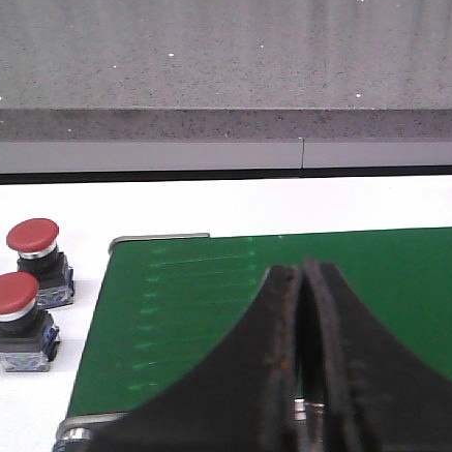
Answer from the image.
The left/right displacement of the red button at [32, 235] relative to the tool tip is 20.7 cm to the left.
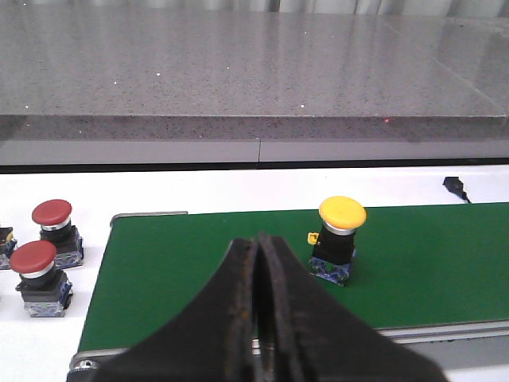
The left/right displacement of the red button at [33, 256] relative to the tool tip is 19.7 cm to the left.
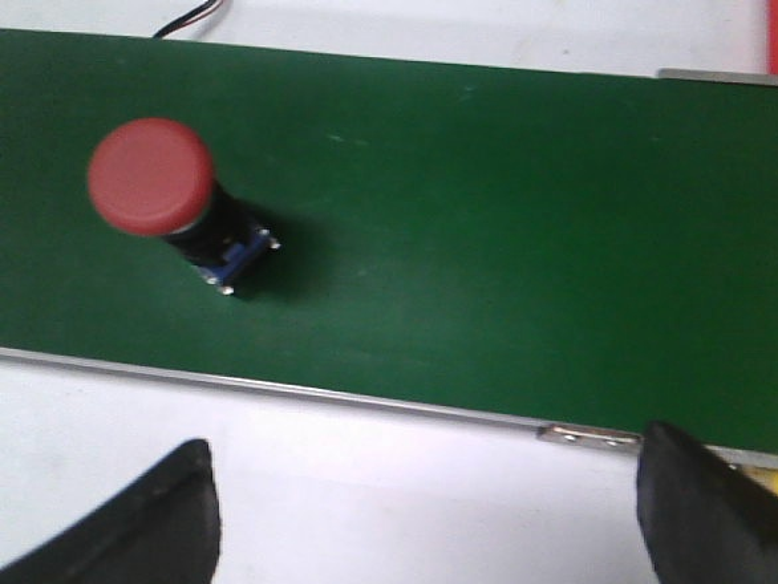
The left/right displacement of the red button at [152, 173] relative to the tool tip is 8.2 cm to the left.
